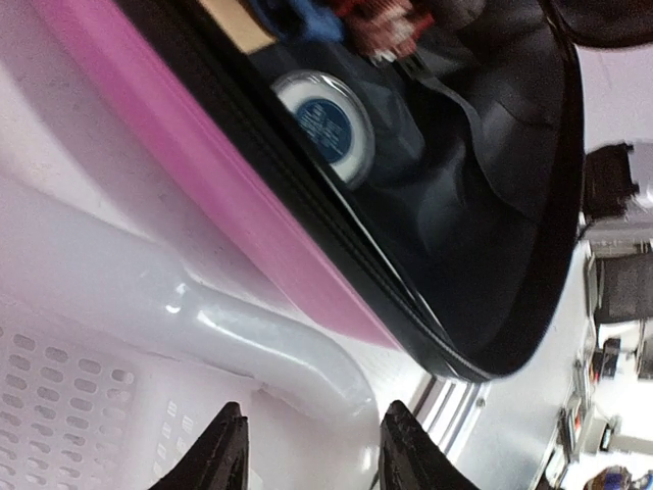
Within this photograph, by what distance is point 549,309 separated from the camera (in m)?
0.135

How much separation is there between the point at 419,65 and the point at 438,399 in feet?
0.891

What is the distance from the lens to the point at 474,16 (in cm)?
15.7

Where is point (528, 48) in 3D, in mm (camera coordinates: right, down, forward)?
(216, -196, 276)

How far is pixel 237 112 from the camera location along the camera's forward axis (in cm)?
6.0

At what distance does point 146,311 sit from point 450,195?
0.177 metres

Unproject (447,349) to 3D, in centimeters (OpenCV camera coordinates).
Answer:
(3.6, 3.0, 8.8)

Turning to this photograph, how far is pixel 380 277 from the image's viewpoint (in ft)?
0.256

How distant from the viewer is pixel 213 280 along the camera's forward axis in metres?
0.168

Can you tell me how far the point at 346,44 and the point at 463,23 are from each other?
0.230ft

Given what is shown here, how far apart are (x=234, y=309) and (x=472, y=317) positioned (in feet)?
0.385

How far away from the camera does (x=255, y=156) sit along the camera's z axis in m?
0.067

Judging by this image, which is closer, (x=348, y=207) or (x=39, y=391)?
(x=348, y=207)

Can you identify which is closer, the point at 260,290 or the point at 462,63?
the point at 260,290

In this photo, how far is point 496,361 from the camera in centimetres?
11.8

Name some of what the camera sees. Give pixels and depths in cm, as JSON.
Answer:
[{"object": "blue label", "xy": [329, 125], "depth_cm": 16.5}]

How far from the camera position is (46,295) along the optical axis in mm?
119

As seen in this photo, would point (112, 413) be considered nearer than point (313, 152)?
No
